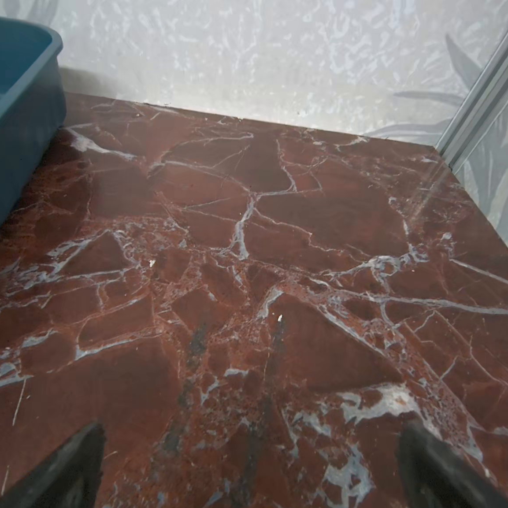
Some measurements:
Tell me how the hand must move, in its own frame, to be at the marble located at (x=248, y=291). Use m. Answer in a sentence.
It's 0.002 metres left, 0.026 metres down and 0.127 metres forward.
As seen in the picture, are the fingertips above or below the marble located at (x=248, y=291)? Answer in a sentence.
In the picture, the fingertips are below the marble located at (x=248, y=291).
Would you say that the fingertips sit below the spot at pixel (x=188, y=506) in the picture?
No.
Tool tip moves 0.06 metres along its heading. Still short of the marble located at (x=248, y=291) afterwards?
Yes.
